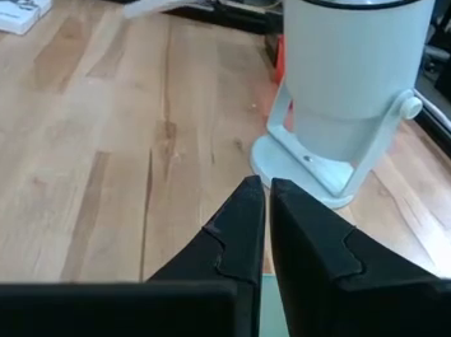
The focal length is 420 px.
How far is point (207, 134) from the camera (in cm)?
41.1
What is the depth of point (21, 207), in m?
0.272
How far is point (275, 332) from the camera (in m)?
0.244
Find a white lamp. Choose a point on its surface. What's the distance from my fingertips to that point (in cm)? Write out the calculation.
Where the fingertips would meet: pixel (273, 200), depth ≈ 10.9 cm
White lamp: pixel (354, 40), depth ≈ 26.4 cm
Ahead = object depth − fingertip depth = 26.4 − 10.9 = 15.5 cm
Right of the fingertips ≈ 6.7 cm
Down from the fingertips ≈ -7.6 cm
Distance = √(ahead² + right² + down²) = √(15.5² + 6.7² + (-7.6)²) = 18.5 cm
